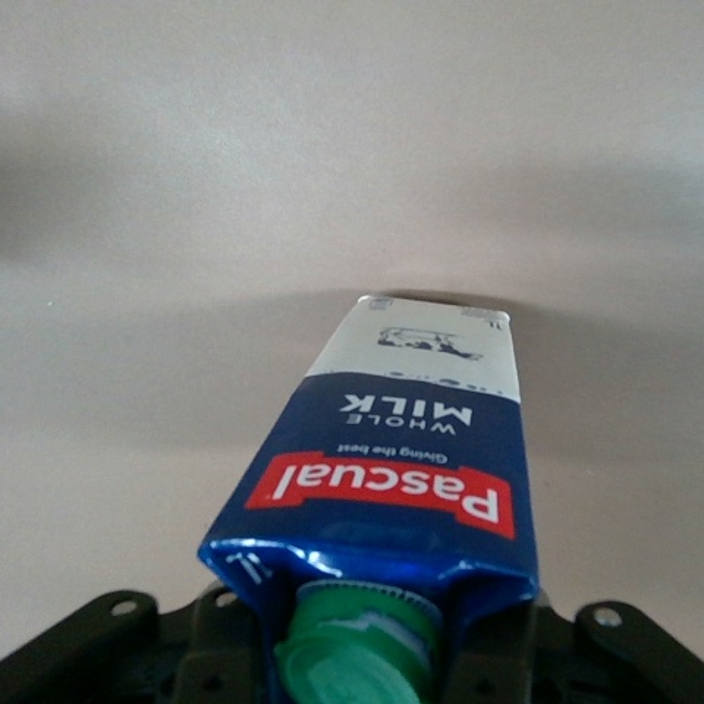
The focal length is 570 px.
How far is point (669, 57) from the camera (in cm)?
26.9
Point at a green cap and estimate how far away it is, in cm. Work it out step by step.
Location: (363, 644)
Endpoints: (283, 641), (439, 641)
Apparent size = 439 - 283 = 156 px
True size ≈ 2.8 cm
Depth = focal length * true size / apparent size = 570 * 2.8 / 156 = 10.2 cm
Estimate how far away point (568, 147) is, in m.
0.28
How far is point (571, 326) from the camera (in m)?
0.31
